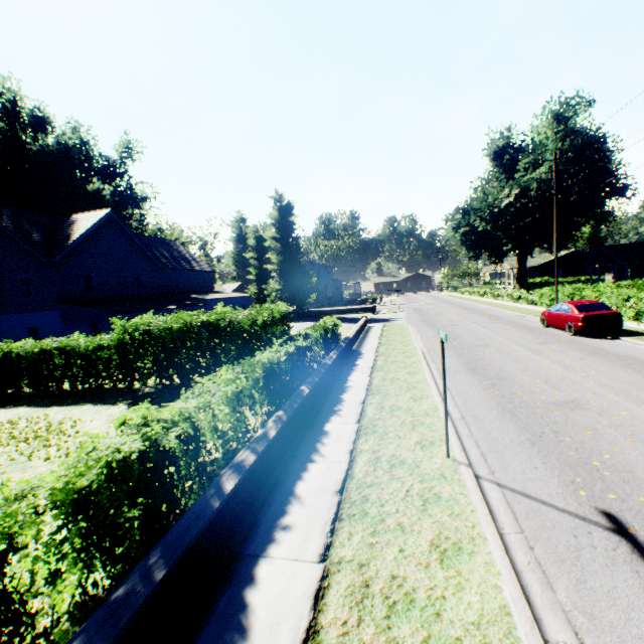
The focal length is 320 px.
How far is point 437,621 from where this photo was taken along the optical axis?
3109 mm

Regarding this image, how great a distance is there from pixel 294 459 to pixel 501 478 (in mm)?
3688

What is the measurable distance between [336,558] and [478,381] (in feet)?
26.9

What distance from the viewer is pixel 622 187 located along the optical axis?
149ft

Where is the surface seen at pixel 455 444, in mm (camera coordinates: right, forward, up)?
(2654, 6410, -2434)

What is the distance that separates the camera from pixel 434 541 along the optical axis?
406 cm

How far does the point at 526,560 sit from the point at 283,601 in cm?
287

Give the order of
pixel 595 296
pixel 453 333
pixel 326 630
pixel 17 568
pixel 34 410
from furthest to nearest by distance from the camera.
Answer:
pixel 595 296
pixel 453 333
pixel 34 410
pixel 17 568
pixel 326 630

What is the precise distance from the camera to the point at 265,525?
4.60 meters

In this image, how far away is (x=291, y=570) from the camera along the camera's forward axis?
3.83 m

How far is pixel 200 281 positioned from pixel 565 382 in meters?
36.9

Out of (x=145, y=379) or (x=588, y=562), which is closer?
(x=588, y=562)

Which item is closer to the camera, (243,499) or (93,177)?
(243,499)

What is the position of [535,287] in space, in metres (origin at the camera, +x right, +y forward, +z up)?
(37.52, 56.50, 6.09)

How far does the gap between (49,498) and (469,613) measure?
406 cm

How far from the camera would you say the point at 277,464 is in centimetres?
612

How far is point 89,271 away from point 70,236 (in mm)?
2617

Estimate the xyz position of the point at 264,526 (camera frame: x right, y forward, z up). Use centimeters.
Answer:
(-82, 459, -292)

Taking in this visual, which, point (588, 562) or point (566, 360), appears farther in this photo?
point (566, 360)

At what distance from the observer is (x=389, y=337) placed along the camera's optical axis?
65.3 feet

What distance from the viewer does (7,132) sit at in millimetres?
34562

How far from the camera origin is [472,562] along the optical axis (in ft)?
12.2

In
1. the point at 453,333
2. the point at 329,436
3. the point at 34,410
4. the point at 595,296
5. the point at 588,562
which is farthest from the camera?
the point at 595,296
